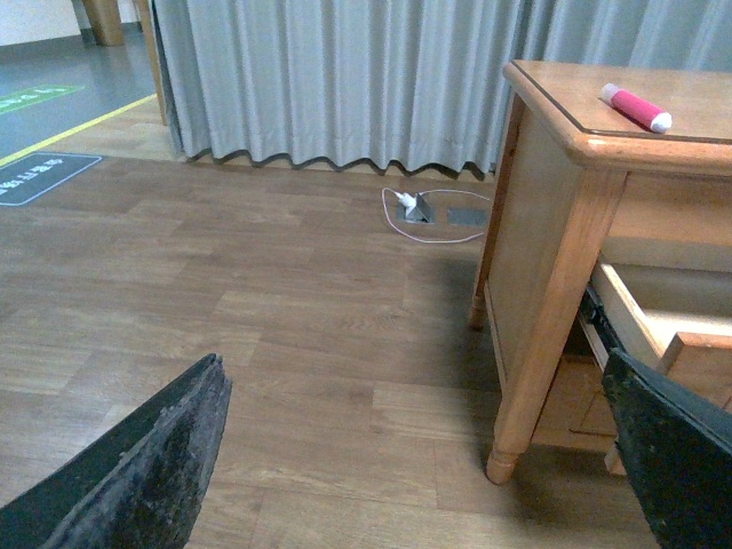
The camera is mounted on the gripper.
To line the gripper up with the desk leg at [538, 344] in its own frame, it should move 7.1 inches right and 9.5 inches down.
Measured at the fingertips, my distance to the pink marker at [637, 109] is 16.0 inches.
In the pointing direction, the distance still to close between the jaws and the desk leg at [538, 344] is 12.6 inches.
